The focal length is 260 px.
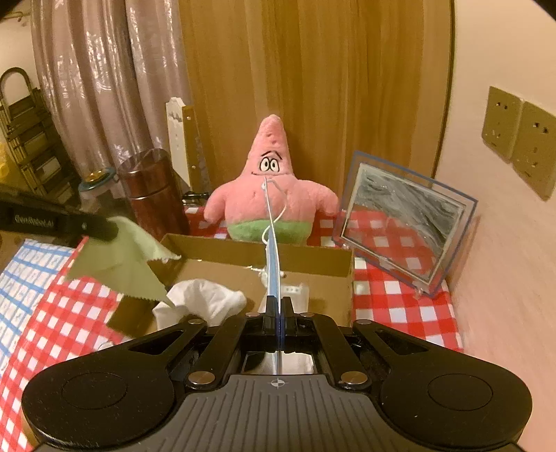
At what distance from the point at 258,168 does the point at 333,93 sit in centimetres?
19.7

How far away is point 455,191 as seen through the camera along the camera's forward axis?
0.306 m

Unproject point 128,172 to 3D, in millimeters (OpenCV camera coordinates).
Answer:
(-272, -125, 412)

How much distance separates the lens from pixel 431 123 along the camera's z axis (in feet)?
1.323

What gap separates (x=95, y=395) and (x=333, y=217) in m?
0.537

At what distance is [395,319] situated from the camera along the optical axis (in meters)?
0.358

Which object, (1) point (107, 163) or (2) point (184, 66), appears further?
(1) point (107, 163)

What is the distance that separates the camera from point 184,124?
903 millimetres

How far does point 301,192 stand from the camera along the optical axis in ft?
1.429

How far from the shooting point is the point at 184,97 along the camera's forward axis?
1.203m

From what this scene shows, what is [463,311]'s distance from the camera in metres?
0.332

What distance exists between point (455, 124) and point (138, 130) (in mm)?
1618

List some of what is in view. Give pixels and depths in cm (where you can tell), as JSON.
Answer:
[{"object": "box", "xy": [257, 250], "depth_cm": 43.2}, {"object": "green cloth", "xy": [122, 257], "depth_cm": 21.0}, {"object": "blue face mask", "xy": [273, 271]}, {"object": "white cloth", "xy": [202, 299], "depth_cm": 38.7}]

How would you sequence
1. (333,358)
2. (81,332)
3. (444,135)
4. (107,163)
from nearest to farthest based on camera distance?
(333,358)
(81,332)
(444,135)
(107,163)

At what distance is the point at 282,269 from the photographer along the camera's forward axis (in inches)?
17.56

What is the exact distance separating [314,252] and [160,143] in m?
1.448

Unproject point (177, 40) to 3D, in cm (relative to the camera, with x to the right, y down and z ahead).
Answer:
(-51.9, -105.2, 98.8)

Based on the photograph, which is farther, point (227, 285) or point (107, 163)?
point (107, 163)
